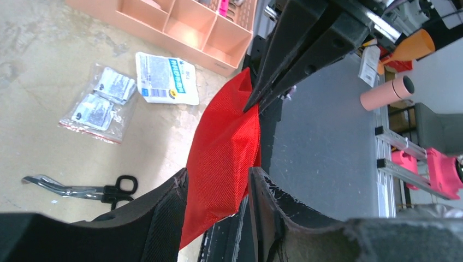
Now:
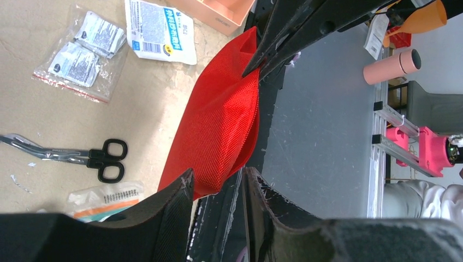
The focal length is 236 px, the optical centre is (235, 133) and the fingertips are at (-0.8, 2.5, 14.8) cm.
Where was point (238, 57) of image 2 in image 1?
[237, 95]
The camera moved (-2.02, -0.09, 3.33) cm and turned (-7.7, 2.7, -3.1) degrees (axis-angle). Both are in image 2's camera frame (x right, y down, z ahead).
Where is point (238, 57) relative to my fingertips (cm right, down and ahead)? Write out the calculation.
Match in image 1: (237, 95)
Lens distortion: small
Corrected for the turn = (237, 95) rotated by (7.7, -2.7, 3.1) degrees = (229, 61)
Disparity in x = 229 − 238 = -9 px, too small to triangulate
Estimated depth ≈ 21.3 cm
Right of the camera = (x − centre x) × depth / focal length = (238 − 235) × 21.3 / 236 = 0.3 cm
Down from the camera = (y − centre y) × depth / focal length = (57 − 133) × 21.3 / 236 = -6.9 cm
From the fingertips = (right, down, depth) − fingertips = (0.3, -6.9, 21.3) − (-0.8, 2.5, 14.8) = (1.1, -9.4, 6.5) cm
Is that point where the fingertips would close? no
